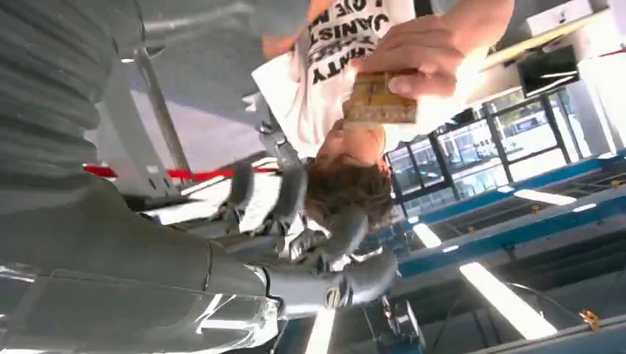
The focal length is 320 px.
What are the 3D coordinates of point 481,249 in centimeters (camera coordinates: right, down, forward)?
(194.3, 80.6, 366.7)

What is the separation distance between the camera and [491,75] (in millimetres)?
2496

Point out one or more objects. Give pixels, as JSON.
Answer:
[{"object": "card", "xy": [378, 98]}]

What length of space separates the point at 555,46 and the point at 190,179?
276.7 centimetres

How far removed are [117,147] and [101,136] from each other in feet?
0.257

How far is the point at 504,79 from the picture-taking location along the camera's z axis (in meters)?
2.483

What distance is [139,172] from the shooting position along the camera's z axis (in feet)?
4.024

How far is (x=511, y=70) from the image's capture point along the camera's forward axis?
245.9 cm

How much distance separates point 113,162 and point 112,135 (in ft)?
0.354

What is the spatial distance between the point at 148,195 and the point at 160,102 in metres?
0.824

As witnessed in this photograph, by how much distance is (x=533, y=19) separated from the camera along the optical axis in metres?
2.228

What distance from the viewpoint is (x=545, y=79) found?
2444 mm

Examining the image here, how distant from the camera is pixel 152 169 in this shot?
4.262ft

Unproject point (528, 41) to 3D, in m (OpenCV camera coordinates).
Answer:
(1.502, -0.969, 2.210)

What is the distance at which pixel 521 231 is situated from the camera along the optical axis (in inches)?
139.93
